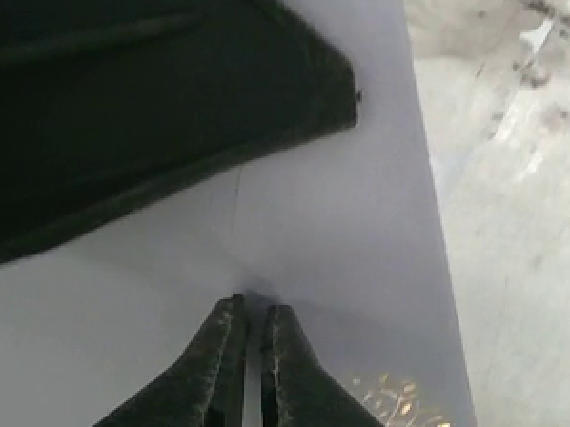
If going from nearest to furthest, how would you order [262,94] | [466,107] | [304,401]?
[304,401] → [262,94] → [466,107]

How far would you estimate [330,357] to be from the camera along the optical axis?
0.154m

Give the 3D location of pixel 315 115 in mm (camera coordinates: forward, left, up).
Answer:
(130, -5, 17)

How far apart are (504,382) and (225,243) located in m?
0.064

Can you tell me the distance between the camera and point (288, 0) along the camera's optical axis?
0.462 feet

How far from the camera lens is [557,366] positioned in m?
0.152

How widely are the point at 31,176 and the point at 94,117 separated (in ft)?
0.040

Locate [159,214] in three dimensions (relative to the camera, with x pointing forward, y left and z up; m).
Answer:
(0.150, 0.025, 0.000)

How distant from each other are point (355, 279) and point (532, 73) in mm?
52

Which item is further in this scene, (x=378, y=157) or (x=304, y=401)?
(x=378, y=157)

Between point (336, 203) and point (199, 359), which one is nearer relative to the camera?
point (199, 359)

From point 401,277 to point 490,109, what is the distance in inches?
1.46

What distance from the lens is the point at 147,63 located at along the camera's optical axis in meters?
0.110

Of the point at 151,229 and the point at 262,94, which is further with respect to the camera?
the point at 151,229

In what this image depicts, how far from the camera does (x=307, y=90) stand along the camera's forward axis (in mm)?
128

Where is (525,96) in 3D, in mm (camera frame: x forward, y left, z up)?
(142, -46, 22)

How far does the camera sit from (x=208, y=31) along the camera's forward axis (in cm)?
11.5

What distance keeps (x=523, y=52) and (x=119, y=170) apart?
8.0 centimetres

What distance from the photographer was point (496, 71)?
0.465ft

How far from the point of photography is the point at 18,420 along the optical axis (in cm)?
16.3

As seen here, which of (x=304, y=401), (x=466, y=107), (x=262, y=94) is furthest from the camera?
(x=466, y=107)

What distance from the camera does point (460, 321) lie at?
0.496 ft

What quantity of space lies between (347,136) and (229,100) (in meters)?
0.034
